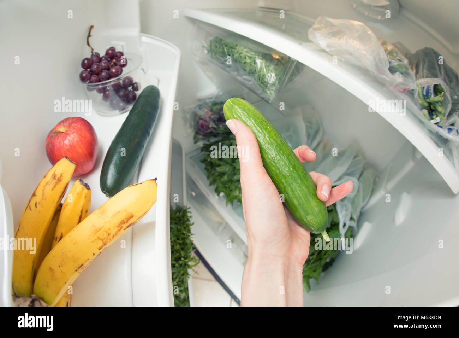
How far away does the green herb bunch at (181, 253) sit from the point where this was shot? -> 58.3 centimetres
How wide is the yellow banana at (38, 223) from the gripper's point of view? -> 3.1 centimetres
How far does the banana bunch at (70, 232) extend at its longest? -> 18.9 centimetres
